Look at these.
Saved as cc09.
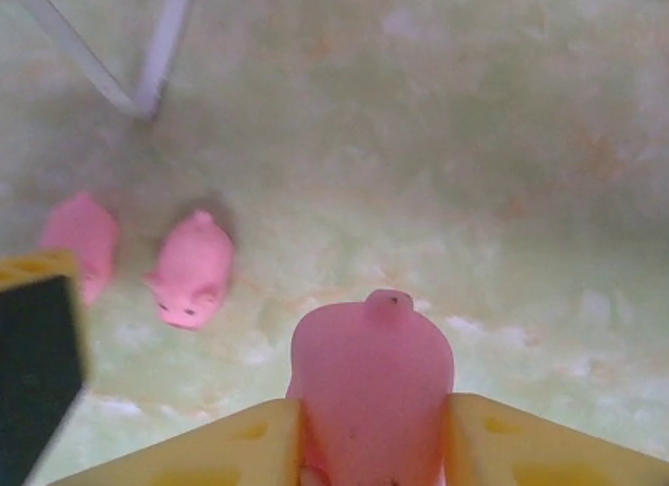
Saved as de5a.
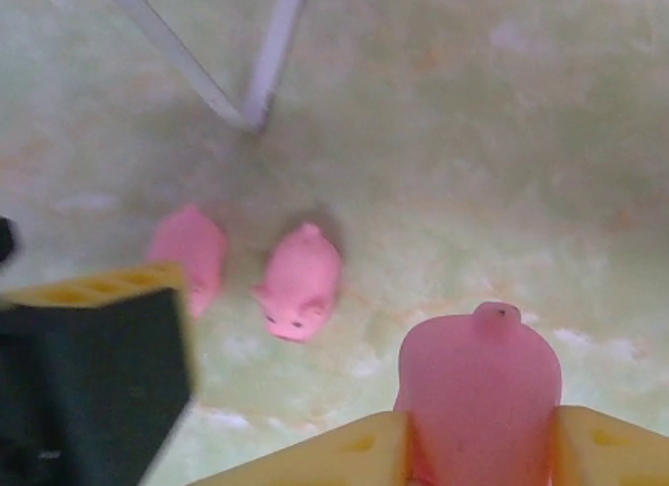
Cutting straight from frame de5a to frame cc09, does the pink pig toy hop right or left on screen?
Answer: left
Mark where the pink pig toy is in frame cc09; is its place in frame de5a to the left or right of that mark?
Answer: right
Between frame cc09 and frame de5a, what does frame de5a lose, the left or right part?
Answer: right
